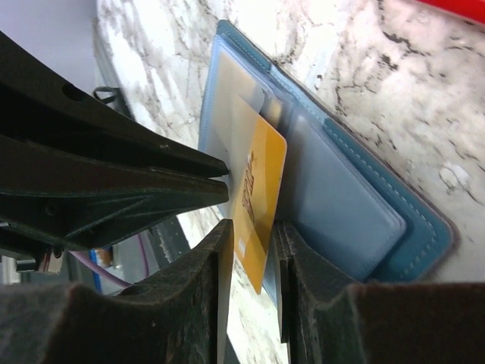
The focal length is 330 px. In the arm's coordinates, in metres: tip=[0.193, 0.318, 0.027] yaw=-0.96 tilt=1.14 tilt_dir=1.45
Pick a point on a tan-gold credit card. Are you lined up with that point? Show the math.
Tan-gold credit card: pixel (255, 193)
Spot straight below the gripper: (262, 223)
Error right in the picture ≈ -0.005 m
Error up in the picture ≈ 0.012 m
Picture right, in the arm's axes = (cos(yaw), sin(yaw)) = (cos(-0.96), sin(-0.96)) = (0.574, -0.819)
Picture up, in the arm's axes = (-sin(yaw), cos(yaw)) = (0.819, 0.574)
Move = error right · picture right + error up · picture up = -0.005 · (0.574, -0.819) + 0.012 · (0.819, 0.574) = (0.007, 0.011) m
New position = tip + move = (0.193, 0.318) + (0.007, 0.011) = (0.200, 0.329) m
Distance to move = √(0.007² + 0.011²) = 0.013 m
Lined up (within 0.02 m)? 0.013 < 0.02, so yes
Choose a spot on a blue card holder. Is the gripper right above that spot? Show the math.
Blue card holder: pixel (386, 250)
Spot straight below the gripper: (262, 223)
Error right in the picture ≈ 0.061 m
Error up in the picture ≈ 0.006 m, after correcting for the viewing angle (in raw pixels, the point is below the landing spot)
Picture right, in the arm's axes = (cos(yaw), sin(yaw)) = (cos(-0.96), sin(-0.96)) = (0.574, -0.819)
Picture up, in the arm's axes = (-sin(yaw), cos(yaw)) = (0.819, 0.574)
Move = error right · picture right + error up · picture up = 0.061 · (0.574, -0.819) + 0.006 · (0.819, 0.574) = (0.040, -0.047) m
New position = tip + move = (0.193, 0.318) + (0.040, -0.047) = (0.233, 0.271) m
Distance to move = √(0.040² + (-0.047)²) = 0.062 m
Lined up (within 0.02 m)? 0.062 ≥ 0.02, so no
